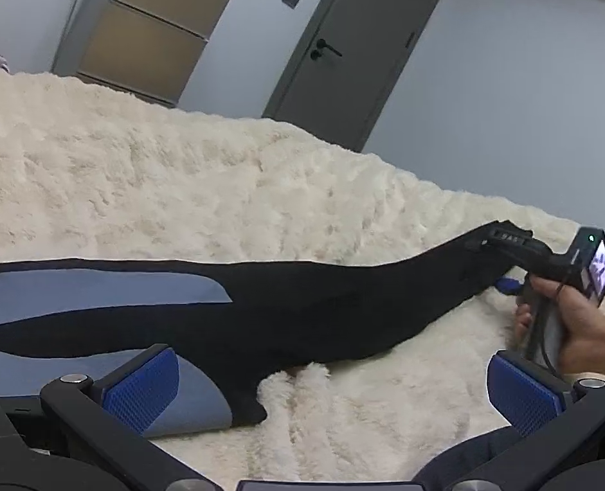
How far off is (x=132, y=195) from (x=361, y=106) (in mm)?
2394

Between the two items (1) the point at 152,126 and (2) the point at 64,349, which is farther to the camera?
(1) the point at 152,126

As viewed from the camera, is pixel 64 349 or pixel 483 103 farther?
pixel 483 103

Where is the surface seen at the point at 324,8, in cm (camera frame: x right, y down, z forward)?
(9.7, -120.1, 224.0)

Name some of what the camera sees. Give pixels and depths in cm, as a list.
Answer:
- fluffy cream blanket (106,181): 57.3 cm
- fridge (157,1): 132.5 cm
- grey door (370,14): 244.0 cm

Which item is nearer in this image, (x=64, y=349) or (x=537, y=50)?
(x=64, y=349)

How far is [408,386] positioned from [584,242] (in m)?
0.268

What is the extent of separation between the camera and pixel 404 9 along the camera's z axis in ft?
8.491

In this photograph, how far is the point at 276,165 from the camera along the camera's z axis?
1004 mm

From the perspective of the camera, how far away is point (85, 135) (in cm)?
62.6

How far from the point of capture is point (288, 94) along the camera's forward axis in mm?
2388

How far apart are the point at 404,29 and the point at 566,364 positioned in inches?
104.21

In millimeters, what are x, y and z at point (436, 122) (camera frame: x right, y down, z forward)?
(778, -720, 2685)

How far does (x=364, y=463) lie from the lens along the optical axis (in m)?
0.310

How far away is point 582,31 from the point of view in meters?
2.157

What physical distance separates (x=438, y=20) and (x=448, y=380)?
2849 millimetres

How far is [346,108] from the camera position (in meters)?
2.722

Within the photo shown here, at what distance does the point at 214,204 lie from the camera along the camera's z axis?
690 mm
